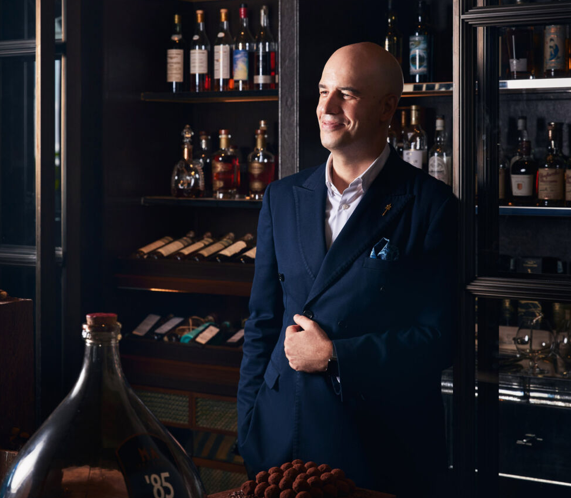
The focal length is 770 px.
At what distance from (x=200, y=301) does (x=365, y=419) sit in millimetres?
1897

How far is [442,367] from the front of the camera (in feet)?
6.11

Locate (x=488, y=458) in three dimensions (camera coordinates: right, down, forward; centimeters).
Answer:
(61, 62, 229)

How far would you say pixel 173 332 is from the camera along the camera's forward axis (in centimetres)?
345

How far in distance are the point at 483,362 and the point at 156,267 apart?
1602 millimetres

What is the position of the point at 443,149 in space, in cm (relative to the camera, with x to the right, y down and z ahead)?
(62, -39, 301)

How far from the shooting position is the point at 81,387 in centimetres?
72

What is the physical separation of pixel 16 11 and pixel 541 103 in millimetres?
2125

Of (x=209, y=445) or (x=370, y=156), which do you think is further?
(x=209, y=445)

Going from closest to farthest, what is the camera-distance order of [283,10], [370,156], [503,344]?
[370,156] < [503,344] < [283,10]

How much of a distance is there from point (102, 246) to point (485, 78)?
6.23 ft

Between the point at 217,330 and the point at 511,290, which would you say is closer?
the point at 511,290

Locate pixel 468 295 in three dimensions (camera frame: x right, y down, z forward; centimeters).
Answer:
(53, 13, 224)

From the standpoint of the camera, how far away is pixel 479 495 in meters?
2.29

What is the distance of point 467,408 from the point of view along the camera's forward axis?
89.8 inches

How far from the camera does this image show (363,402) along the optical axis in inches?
73.1

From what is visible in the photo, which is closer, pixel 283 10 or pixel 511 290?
pixel 511 290

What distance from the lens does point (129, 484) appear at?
2.31ft

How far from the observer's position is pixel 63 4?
3.31 meters

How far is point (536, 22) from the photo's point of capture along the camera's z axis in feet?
6.97

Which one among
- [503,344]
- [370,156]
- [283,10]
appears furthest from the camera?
[283,10]

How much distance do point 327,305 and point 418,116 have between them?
4.38 feet

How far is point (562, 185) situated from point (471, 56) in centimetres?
53
